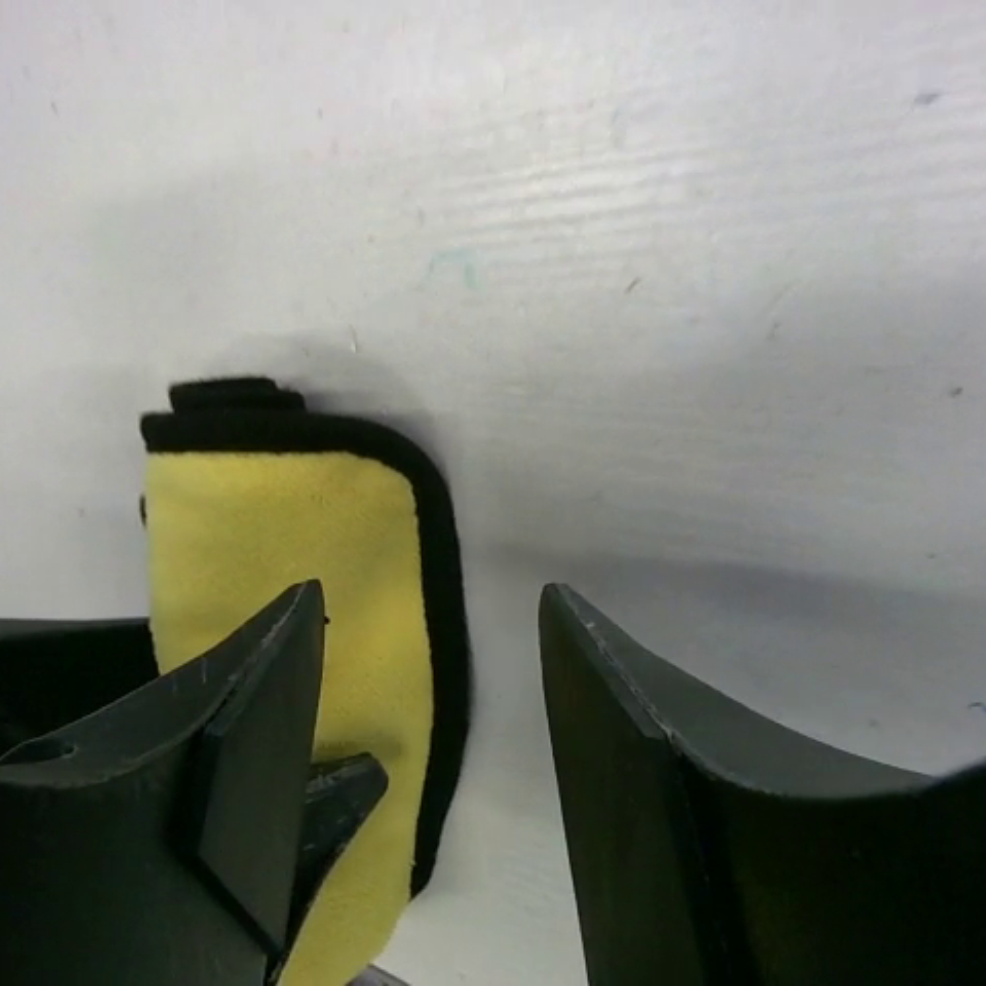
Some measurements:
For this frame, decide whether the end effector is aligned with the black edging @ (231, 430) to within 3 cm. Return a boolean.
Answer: false
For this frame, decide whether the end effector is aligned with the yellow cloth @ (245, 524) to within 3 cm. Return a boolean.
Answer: false
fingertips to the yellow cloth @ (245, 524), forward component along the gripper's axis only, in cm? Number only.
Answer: 4.4
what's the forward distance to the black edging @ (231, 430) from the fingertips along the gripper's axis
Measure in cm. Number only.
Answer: 6.1
